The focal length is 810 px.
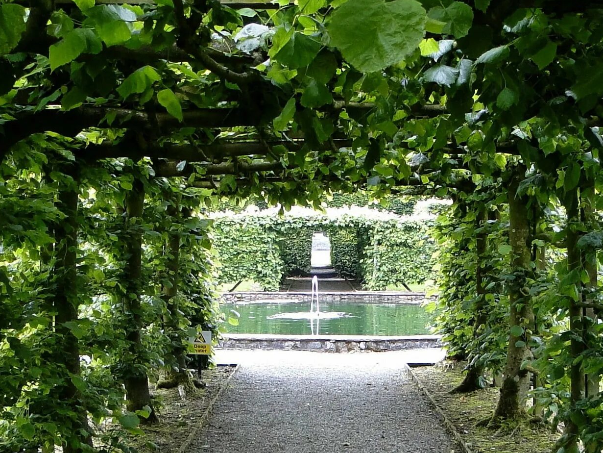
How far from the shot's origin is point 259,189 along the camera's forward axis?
838cm

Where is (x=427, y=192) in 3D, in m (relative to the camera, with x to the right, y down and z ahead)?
(1.50, -0.37, 9.69)

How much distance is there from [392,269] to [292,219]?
11.3 feet

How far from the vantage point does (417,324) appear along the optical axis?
743 inches

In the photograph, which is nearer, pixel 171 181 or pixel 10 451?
pixel 10 451

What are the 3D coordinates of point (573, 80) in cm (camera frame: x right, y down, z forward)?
(68, -36, 208)

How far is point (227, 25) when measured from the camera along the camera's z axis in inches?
102

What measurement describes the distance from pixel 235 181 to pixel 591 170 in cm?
525

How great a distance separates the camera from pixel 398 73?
2.73m

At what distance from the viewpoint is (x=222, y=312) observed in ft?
34.0

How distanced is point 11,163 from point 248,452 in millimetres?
3745

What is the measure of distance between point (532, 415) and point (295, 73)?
589 centimetres

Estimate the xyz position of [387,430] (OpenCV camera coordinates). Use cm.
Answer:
(85, 202, 784)

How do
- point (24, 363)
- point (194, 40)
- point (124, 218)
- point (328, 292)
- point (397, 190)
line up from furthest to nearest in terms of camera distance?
1. point (328, 292)
2. point (397, 190)
3. point (124, 218)
4. point (24, 363)
5. point (194, 40)

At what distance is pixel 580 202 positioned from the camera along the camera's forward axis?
16.2ft

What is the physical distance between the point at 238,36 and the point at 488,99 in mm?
727

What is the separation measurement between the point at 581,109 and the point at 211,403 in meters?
7.45

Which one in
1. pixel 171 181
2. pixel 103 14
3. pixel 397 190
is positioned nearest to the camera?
pixel 103 14

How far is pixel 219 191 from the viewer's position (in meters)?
8.75

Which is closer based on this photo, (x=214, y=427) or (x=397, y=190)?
(x=214, y=427)

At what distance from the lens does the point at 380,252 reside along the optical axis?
24352 mm

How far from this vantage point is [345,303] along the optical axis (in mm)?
24830

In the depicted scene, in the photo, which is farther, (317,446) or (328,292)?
(328,292)
